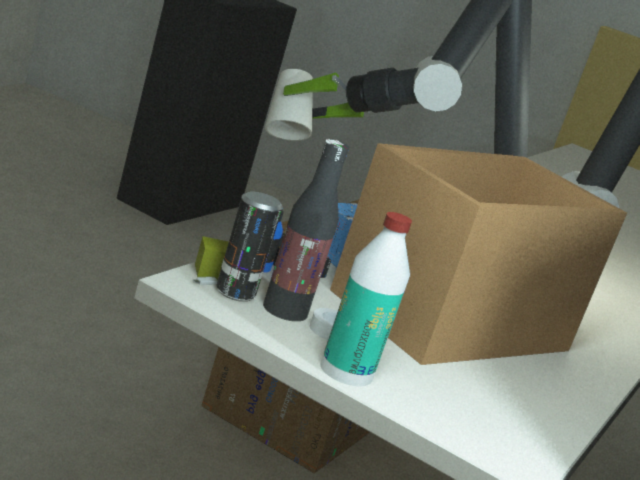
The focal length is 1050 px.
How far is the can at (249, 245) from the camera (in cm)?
133.9
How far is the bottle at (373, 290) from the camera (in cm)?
122.1
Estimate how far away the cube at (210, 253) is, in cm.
142.7
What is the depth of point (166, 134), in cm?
371.3
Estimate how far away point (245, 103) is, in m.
3.888
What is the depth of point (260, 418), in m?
2.608
